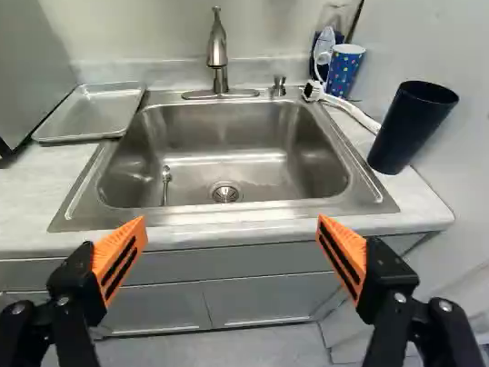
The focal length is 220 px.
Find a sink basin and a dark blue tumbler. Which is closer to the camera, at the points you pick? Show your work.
Sink basin: pixel (226, 156), depth ≈ 79.7 cm
Dark blue tumbler: pixel (412, 127), depth ≈ 37.2 cm
Comparison: 37.2 < 79.7
Answer: dark blue tumbler
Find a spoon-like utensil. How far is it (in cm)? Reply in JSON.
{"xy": [165, 181], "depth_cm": 72.6}
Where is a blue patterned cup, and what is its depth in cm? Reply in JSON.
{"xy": [346, 70], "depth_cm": 61.9}
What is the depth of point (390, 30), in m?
0.52
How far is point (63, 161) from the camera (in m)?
0.50
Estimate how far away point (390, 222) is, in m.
0.38
